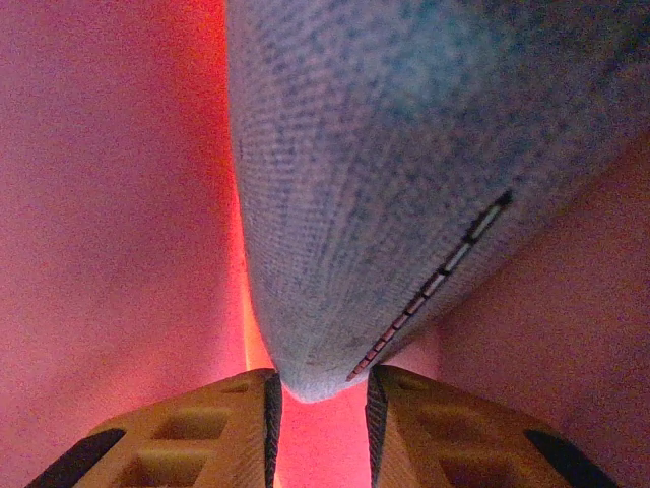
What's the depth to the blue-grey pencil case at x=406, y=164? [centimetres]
Looks like 4.9 centimetres.
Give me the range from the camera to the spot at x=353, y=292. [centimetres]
I'd estimate 6.7 centimetres.
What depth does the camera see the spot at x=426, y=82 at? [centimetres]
About 4.3 centimetres.
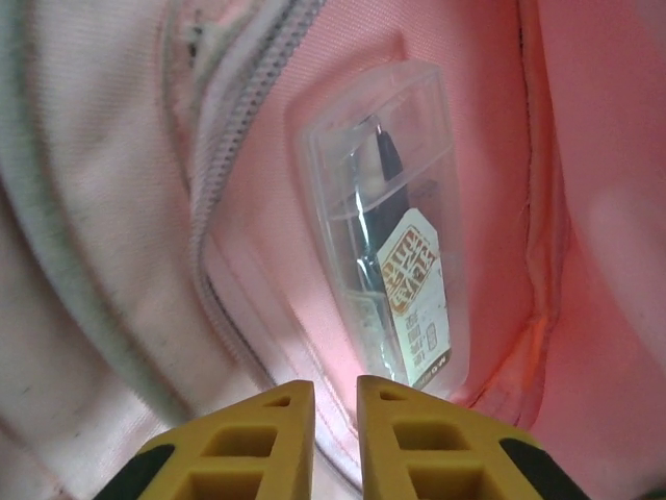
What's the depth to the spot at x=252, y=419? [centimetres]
Looks like 7.2 centimetres.
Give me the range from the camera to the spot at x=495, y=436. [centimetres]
I'd estimate 6.3 centimetres.
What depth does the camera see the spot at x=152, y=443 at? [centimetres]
About 6.5 centimetres.
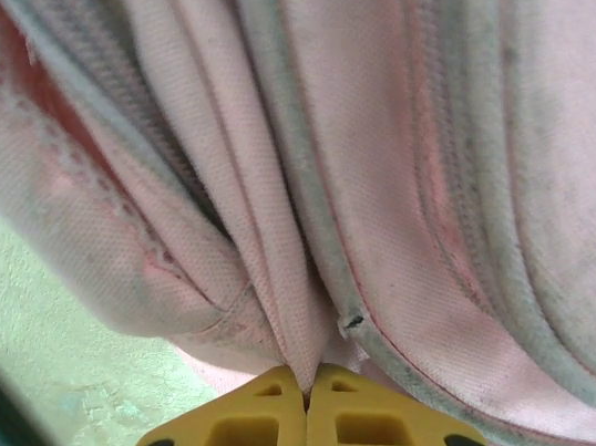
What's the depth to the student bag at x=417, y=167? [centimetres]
Looks like 9.3 centimetres.
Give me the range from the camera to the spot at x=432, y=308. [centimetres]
I'd estimate 9.6 centimetres.
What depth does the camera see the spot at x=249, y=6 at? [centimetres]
About 8.0 centimetres.
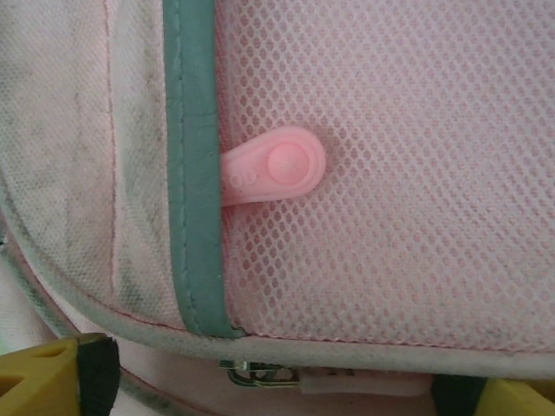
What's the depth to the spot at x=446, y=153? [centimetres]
Looks like 7.3 centimetres.
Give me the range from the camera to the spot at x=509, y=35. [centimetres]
I'd estimate 7.2 centimetres.
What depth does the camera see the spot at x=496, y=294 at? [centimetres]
About 7.0 centimetres.
